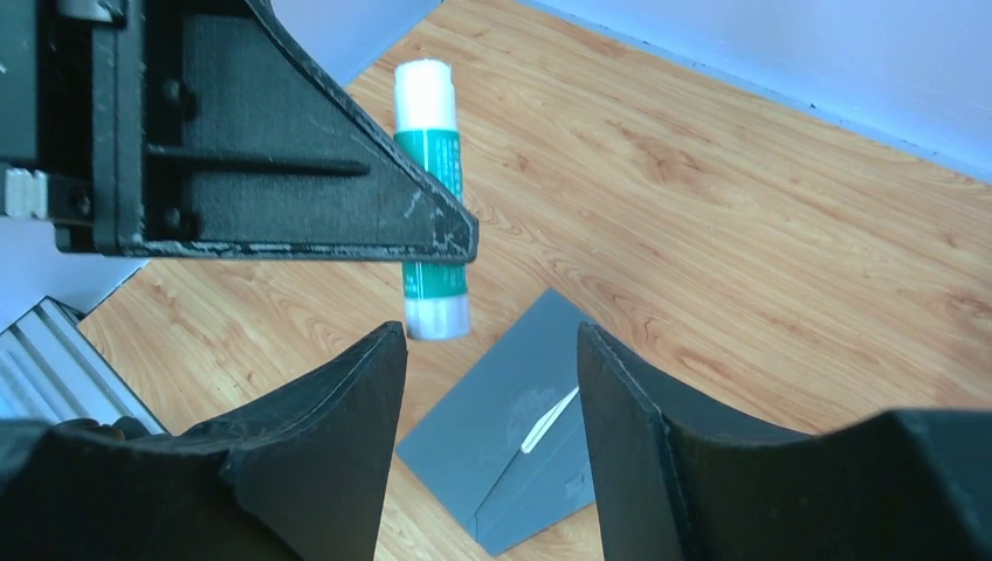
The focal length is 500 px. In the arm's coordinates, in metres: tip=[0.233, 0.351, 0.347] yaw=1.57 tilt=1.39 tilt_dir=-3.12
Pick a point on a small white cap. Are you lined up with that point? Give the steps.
Small white cap: at (439, 316)
Where the gripper would land if lowered straight down: (471, 338)
Error right in the image ~ -0.007 m
Error up in the image ~ 0.002 m
Image right, in the arm's axes = (cos(yaw), sin(yaw)) = (cos(1.57), sin(1.57)) = (0.001, 1.000)
Image up, in the arm's axes = (-sin(yaw), cos(yaw)) = (-1.000, 0.001)
Move = error right * image right + error up * image up = -0.007 * (0.001, 1.000) + 0.002 * (-1.000, 0.001) = (-0.002, -0.007) m
New position = tip + move = (0.233, 0.351) + (-0.002, -0.007) = (0.231, 0.344) m
Distance to move = sqrt((-0.002)**2 + (-0.007)**2) = 0.007 m
Lined up (within 0.02 m)? 0.007 < 0.02, so yes
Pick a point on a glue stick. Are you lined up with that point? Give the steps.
Glue stick: at (435, 283)
Where the gripper would land if lowered straight down: (471, 338)
Error right in the image ~ -0.008 m
Error up in the image ~ 0.009 m
Image right, in the arm's axes = (cos(yaw), sin(yaw)) = (cos(1.57), sin(1.57)) = (0.001, 1.000)
Image up, in the arm's axes = (-sin(yaw), cos(yaw)) = (-1.000, 0.001)
Move = error right * image right + error up * image up = -0.008 * (0.001, 1.000) + 0.009 * (-1.000, 0.001) = (-0.009, -0.008) m
New position = tip + move = (0.233, 0.351) + (-0.009, -0.008) = (0.224, 0.343) m
Distance to move = sqrt((-0.009)**2 + (-0.008)**2) = 0.012 m
Lined up (within 0.02 m)? 0.012 < 0.02, so yes
